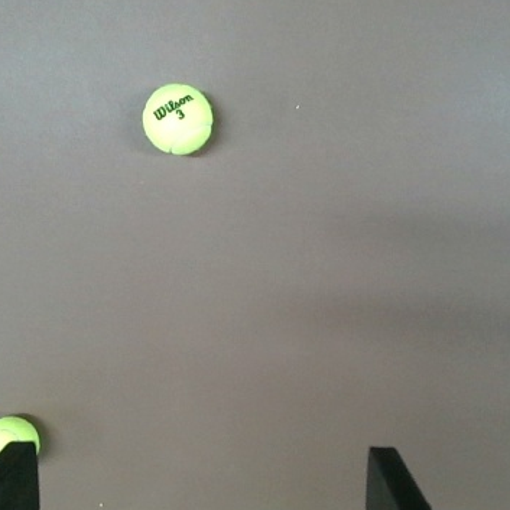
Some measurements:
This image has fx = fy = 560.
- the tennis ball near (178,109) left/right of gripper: left
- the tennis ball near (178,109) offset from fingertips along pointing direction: 39 cm
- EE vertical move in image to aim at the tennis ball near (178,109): up
